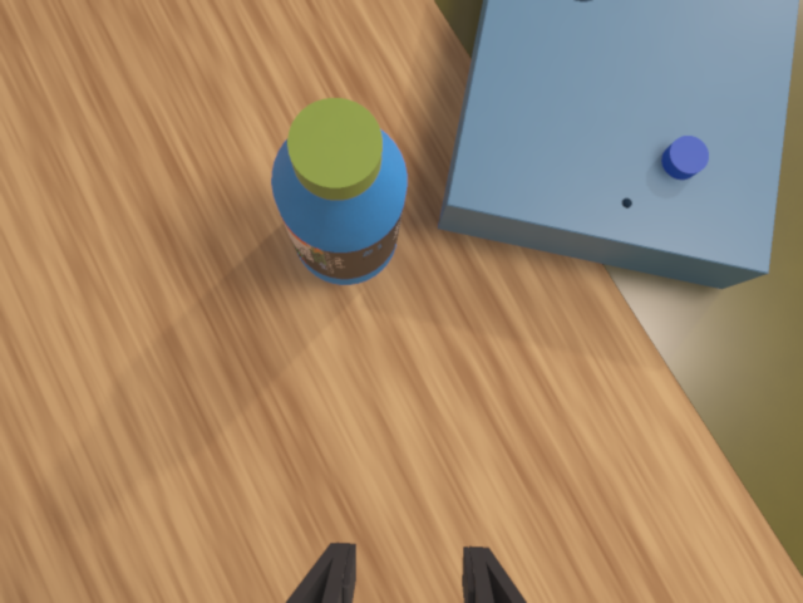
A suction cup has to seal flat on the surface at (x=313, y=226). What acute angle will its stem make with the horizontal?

28°.

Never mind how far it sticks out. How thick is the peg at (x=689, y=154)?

17 mm.

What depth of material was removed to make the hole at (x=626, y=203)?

7 mm.

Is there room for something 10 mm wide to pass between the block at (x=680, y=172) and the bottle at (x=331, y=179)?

Yes.

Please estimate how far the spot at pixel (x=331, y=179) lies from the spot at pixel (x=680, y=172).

162 mm.

